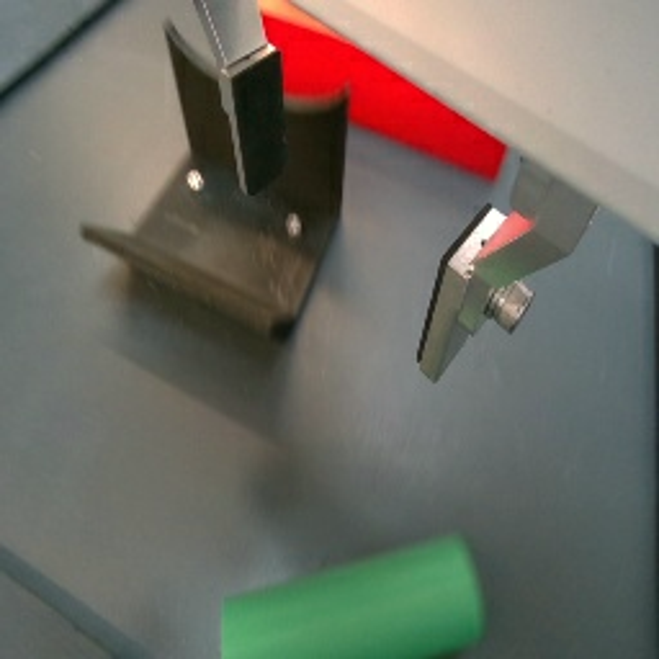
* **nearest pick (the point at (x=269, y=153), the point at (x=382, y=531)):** point at (x=269, y=153)
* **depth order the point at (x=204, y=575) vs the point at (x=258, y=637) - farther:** point at (x=204, y=575)
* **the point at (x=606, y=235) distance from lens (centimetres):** 28.3
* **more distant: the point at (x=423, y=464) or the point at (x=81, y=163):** point at (x=81, y=163)
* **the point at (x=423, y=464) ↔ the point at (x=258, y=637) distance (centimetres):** 10.4
